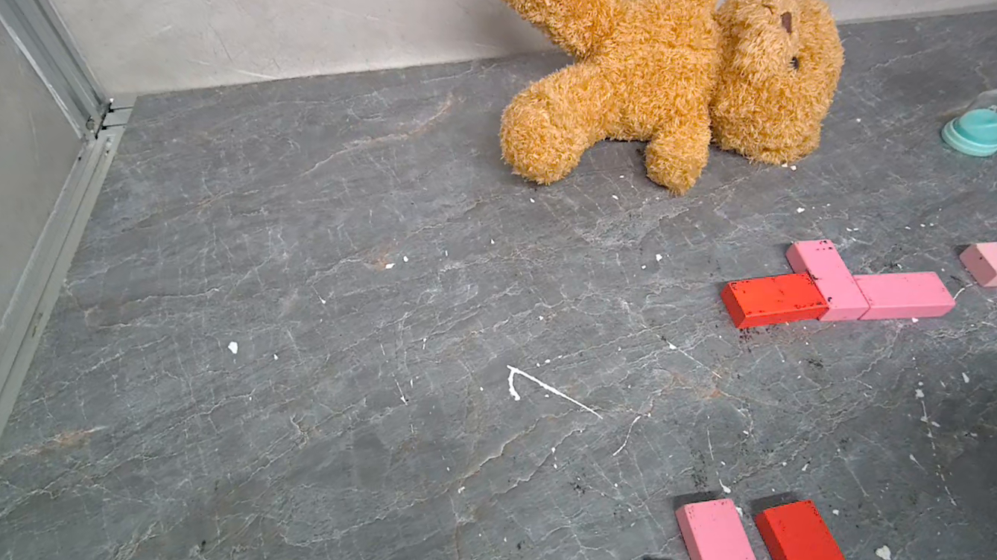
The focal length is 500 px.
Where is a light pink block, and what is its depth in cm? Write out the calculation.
Location: (813, 258)
Edge pixels: (806, 241), (849, 320)
Span in the image = sqrt((849 - 806)^2 + (320 - 241)^2) = 90 px
Real span ≈ 6.1 cm
Distance from the camera = focal length * real span / span in the image = 500 * 6.1 / 90 = 33.9 cm
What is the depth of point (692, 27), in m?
0.411
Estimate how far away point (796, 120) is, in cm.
40.8
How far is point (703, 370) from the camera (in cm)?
33.4
